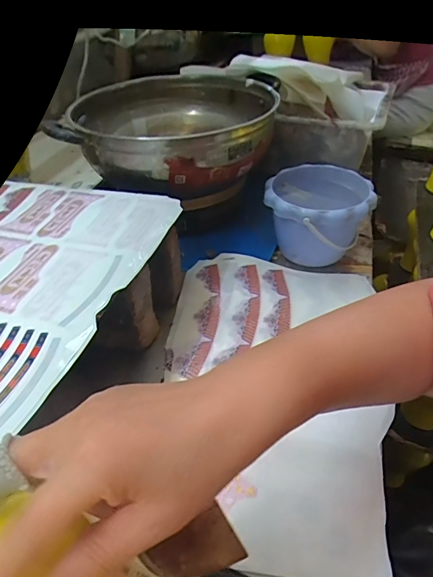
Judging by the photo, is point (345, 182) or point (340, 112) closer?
point (345, 182)

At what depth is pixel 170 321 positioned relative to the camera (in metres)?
0.548

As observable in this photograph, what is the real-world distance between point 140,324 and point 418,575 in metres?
0.352

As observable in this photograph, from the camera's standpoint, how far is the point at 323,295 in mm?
587

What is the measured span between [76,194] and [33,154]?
1.256 feet

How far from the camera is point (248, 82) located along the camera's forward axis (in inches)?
27.01

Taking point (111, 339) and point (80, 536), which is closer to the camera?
point (80, 536)

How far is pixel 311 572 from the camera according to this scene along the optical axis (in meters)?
0.329

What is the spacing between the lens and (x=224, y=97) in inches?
29.47

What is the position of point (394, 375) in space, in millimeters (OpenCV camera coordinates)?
(129, 63, 291)

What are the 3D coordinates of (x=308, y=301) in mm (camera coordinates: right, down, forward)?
(131, 18, 573)

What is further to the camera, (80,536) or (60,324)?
(60,324)

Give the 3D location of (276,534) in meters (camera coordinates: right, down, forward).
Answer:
(0.052, 0.214, 0.348)

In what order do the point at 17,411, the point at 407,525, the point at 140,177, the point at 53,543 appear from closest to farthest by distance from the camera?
the point at 53,543, the point at 17,411, the point at 140,177, the point at 407,525

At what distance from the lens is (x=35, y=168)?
2.802 ft

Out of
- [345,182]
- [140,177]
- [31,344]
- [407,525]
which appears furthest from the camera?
[407,525]

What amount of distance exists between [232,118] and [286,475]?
0.622 metres

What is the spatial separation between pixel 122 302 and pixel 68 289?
63 millimetres

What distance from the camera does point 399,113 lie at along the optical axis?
2.189 meters

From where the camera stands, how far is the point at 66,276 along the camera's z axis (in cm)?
42.3

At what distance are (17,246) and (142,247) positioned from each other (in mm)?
150

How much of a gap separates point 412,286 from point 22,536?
0.316m

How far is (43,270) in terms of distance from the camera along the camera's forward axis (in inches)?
16.95
